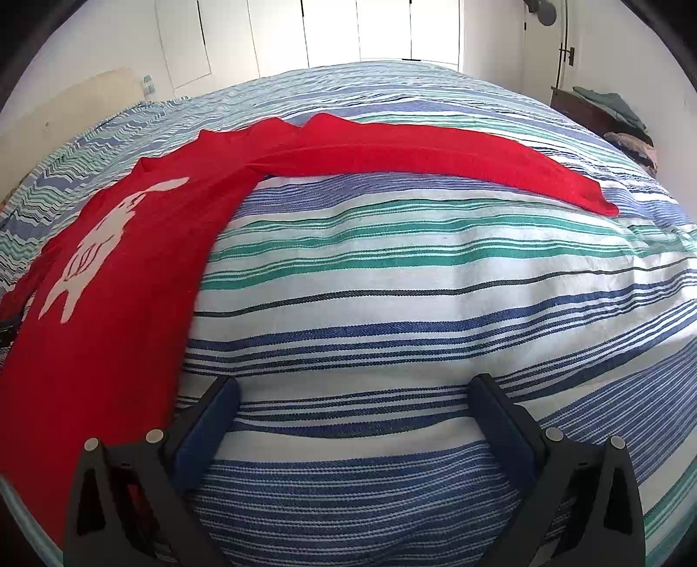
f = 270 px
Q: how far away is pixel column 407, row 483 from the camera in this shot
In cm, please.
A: About 7.5cm.
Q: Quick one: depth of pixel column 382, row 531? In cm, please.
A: About 6.5cm.
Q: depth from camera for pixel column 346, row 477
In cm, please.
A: About 7.8cm.
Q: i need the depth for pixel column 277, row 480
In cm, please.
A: About 7.8cm.
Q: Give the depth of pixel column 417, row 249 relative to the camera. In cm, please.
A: About 12.8cm.
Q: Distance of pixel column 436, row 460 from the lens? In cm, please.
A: About 7.9cm.
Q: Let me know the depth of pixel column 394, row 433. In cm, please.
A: About 8.7cm.
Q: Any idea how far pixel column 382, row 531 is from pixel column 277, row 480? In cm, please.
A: About 4.0cm.
